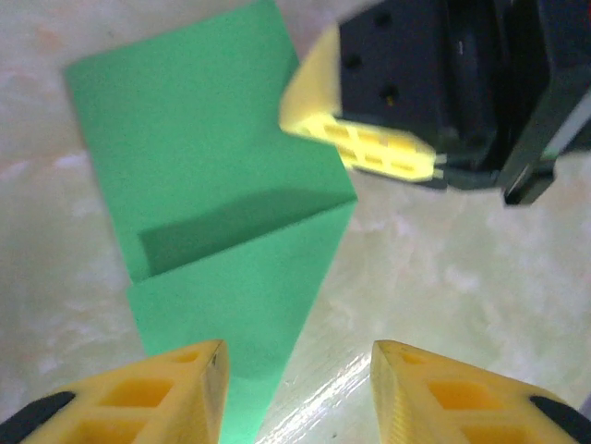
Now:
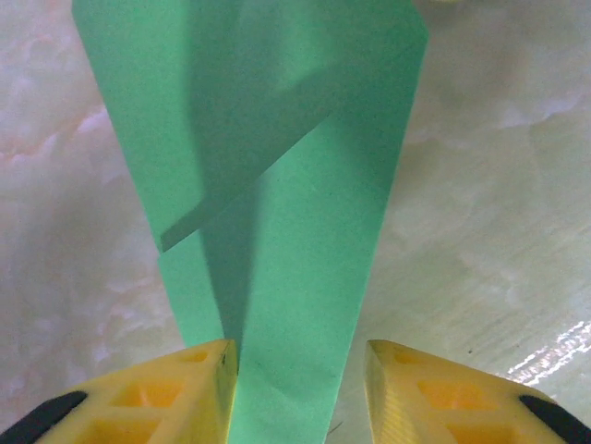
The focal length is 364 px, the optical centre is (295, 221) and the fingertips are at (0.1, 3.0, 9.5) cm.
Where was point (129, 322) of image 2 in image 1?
[84, 336]
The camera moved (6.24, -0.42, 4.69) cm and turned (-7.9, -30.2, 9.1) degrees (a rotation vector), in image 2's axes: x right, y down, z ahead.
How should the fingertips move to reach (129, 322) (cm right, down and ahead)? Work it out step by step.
Same point in image 1: (84, 336)
Lens distortion: small
Corrected for the turn = (84, 336) rotated by (7.9, 30.2, -9.1) degrees = (311, 284)
Shift in x = 311 - 129 = 182 px
Pixels from centre = 311 - 295 = 16 px
Depth = (focal length * move right - pixels from centre * move ahead) / shift = (364 * 6.24 - 16 * 4.69) / 182 = (2271.36 - 75.04) / 182 = 2196.32 / 182 = 12.1 cm
Right of the camera = (x - centre x) * depth / focal length = (129 - 295) * 12.1 / 364 = -5.5 cm
Down from the camera = (y - centre y) * depth / focal length = (322 - 221) * 12.1 / 364 = 3.4 cm
From the fingertips = (right, down, depth) - fingertips = (-5.5, 3.4, 12.1) - (0.1, 3.0, 9.5) = (-5.6, 0.4, 2.6) cm
Between the fingers? no
